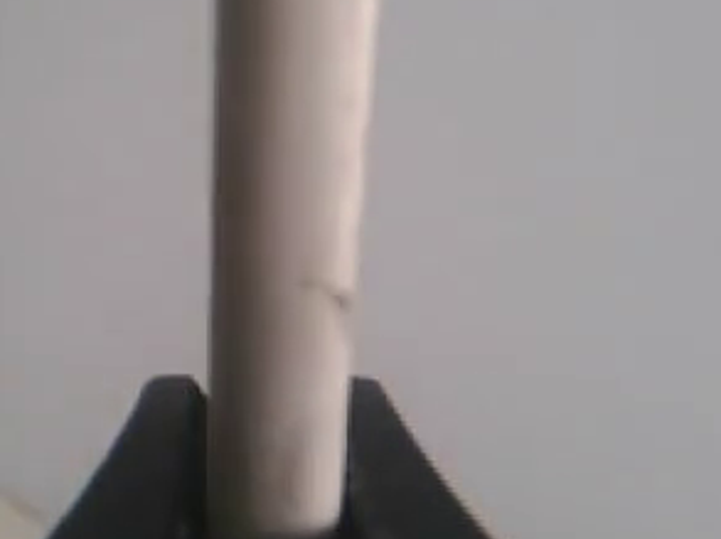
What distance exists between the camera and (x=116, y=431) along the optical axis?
0.581 meters

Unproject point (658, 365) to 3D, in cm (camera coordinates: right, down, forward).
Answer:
(11.6, 3.6, 49.7)

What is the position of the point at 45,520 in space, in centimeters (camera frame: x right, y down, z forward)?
(-15.6, 12.3, 60.8)

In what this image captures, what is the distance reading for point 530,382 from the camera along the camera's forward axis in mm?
514

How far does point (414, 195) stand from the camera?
1.656ft

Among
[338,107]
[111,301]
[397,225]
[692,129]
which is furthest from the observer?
[111,301]

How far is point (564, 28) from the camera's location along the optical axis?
467 millimetres

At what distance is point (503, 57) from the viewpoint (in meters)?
0.477

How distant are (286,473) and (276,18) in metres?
0.033

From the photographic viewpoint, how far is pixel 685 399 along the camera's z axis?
49.9 centimetres

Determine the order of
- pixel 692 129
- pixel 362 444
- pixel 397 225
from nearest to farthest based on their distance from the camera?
1. pixel 362 444
2. pixel 692 129
3. pixel 397 225

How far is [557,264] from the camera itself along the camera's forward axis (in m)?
0.496

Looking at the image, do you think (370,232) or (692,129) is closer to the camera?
(692,129)

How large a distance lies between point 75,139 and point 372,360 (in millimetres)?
167

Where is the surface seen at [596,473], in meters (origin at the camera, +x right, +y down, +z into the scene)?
(0.095, 0.081, 0.518)

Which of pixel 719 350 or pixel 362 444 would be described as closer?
pixel 362 444

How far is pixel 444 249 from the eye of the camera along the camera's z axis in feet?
1.666

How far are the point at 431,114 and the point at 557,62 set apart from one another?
54mm

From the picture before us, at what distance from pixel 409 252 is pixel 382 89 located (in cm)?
6.9

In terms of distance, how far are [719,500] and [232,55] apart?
1.525ft

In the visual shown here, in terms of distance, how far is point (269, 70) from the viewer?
78 millimetres

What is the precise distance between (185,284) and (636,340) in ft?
0.638

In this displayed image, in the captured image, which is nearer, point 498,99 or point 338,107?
point 338,107
